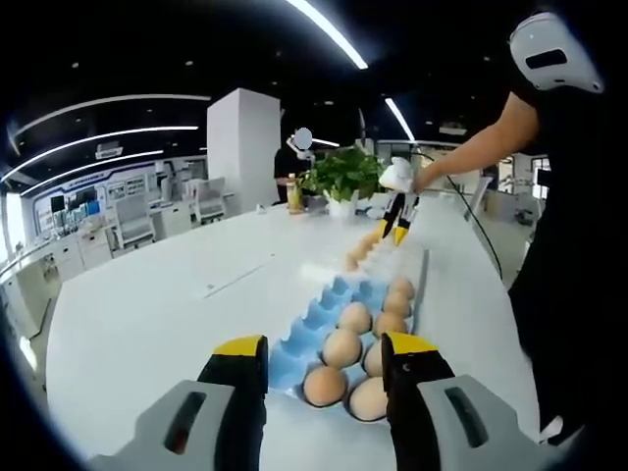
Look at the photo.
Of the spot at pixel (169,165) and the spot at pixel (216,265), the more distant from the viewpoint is the spot at pixel (169,165).
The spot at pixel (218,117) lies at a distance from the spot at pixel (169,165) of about 2.6 meters.
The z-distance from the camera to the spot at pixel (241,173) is 2.8 meters.
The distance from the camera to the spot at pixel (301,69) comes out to 2.5 meters.
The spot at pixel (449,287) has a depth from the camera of 0.3 meters.
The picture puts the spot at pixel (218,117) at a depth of 2.8 meters.
